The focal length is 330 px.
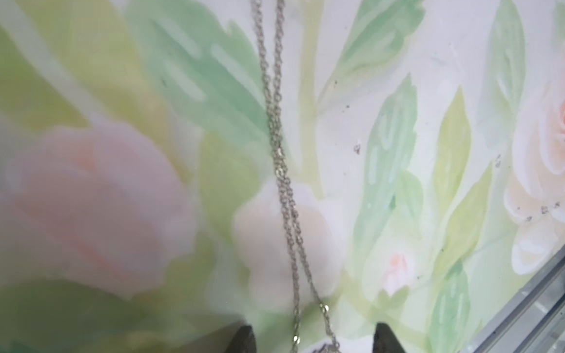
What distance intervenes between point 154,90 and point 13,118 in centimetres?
2.5

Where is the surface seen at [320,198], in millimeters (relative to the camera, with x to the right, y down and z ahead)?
(12, 6, 102)

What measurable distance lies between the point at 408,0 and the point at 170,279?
0.106 metres

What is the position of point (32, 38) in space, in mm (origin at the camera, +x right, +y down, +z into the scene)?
(-47, -25, 67)

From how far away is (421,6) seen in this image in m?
0.105

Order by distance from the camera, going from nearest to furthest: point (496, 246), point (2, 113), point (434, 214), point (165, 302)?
1. point (2, 113)
2. point (165, 302)
3. point (434, 214)
4. point (496, 246)

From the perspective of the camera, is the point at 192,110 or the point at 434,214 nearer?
the point at 192,110

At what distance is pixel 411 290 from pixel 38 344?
11.8cm

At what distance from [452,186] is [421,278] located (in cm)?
3.8

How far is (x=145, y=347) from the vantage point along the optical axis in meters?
0.088

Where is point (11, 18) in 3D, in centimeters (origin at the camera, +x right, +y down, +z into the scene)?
(-4.9, -2.7, 6.5)

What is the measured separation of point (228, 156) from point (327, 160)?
0.031 meters

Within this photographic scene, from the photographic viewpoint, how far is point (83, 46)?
7.0 centimetres

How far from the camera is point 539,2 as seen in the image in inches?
5.25

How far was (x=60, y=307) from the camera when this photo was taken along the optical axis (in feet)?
0.257

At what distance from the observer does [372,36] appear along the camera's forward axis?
9.9cm

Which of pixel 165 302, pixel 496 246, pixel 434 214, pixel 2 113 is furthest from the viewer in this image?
pixel 496 246

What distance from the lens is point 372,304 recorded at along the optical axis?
122 millimetres

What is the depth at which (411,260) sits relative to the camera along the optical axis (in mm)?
128

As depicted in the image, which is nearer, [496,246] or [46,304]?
[46,304]

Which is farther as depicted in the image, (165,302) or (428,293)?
(428,293)

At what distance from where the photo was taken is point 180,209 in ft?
0.278

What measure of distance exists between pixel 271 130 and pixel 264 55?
1.8cm
